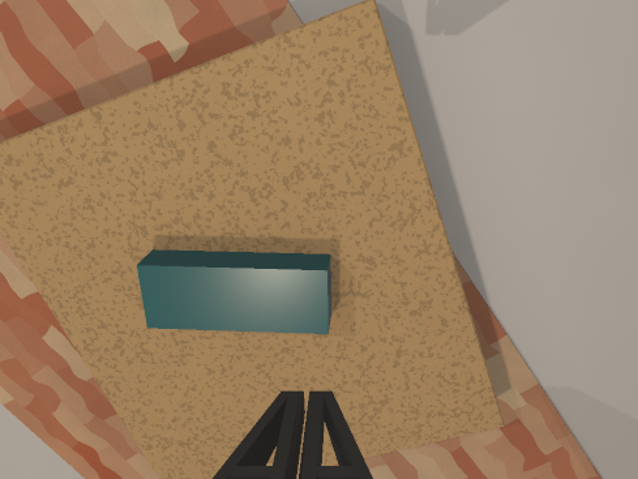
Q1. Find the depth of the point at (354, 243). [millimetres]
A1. About 206 mm.

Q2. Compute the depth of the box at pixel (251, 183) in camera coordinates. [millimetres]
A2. About 201 mm.

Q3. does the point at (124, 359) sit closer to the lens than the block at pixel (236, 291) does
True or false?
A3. False.

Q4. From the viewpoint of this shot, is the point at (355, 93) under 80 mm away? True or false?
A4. False.

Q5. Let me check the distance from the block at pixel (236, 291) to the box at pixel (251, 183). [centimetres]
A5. About 4.3 cm.

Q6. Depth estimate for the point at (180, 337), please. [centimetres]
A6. About 23.3 cm.

